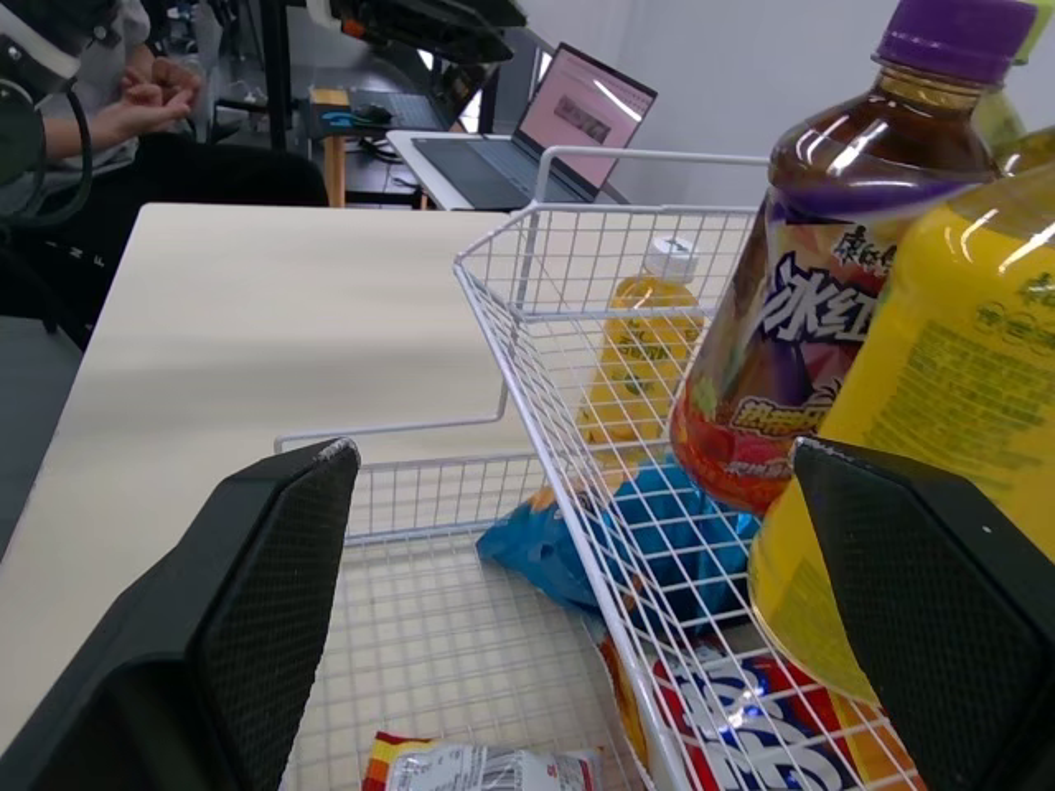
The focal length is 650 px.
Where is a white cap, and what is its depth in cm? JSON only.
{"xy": [671, 259], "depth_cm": 35.4}
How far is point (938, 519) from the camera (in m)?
0.070
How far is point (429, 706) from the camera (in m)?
0.286
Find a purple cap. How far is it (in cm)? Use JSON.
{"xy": [965, 40], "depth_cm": 13.9}
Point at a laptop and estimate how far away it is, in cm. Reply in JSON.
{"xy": [587, 106], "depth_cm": 115.6}
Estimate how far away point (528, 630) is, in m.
0.322
